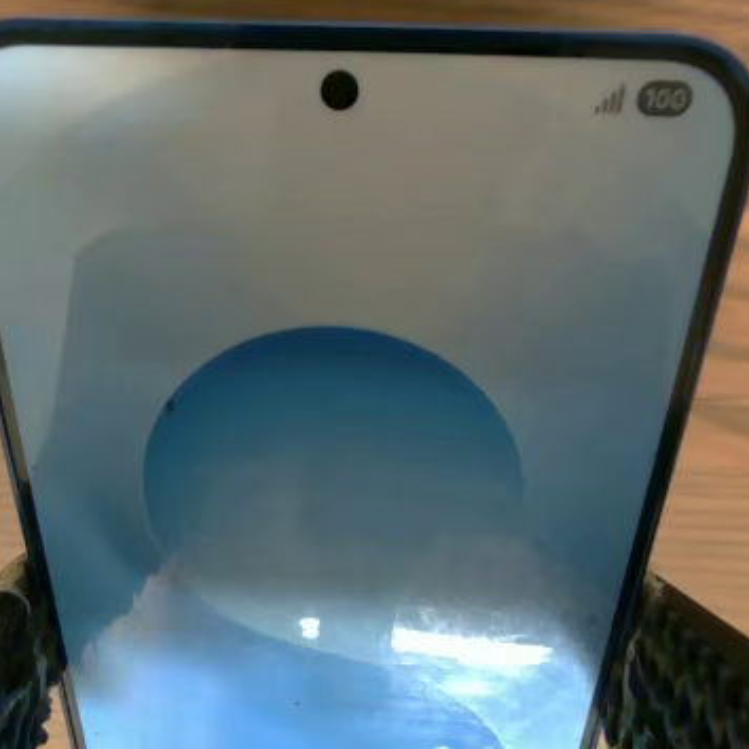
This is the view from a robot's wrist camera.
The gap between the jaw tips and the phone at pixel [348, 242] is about 5.3 cm.
